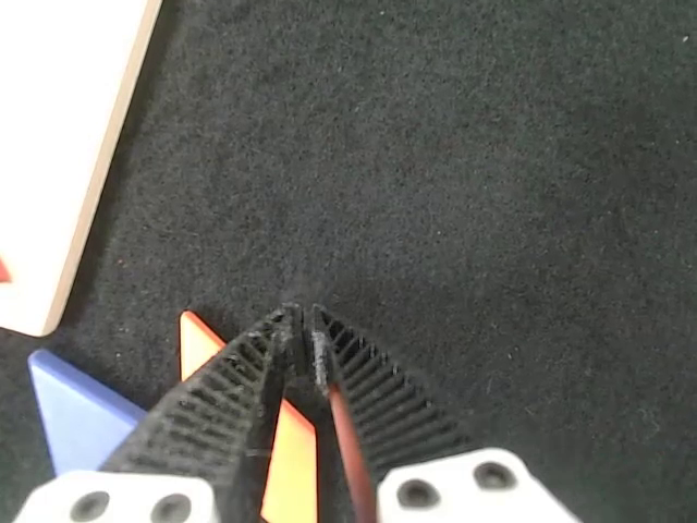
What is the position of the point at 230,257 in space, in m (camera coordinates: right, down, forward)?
(-0.031, 0.001, 0.138)

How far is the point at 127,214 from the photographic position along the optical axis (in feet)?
0.445

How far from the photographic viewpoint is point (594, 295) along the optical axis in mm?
147

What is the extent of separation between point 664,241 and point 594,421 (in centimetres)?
5.8

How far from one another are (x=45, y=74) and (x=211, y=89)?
0.043 metres

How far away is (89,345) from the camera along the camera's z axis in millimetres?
136

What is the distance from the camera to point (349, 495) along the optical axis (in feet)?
0.474

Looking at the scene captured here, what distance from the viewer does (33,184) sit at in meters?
0.130

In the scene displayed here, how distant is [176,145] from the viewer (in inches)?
5.35

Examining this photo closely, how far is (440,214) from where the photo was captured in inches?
5.61

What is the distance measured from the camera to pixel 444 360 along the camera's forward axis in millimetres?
144

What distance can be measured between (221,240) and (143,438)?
62mm

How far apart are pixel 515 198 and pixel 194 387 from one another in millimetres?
101

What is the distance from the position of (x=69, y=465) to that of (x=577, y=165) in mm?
161

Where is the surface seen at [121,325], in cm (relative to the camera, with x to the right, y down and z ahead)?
(-6.1, 2.0, 13.7)

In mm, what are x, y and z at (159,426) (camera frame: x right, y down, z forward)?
(-33, 31, 91)

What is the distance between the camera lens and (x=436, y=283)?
14.3cm

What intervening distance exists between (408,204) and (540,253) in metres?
0.042
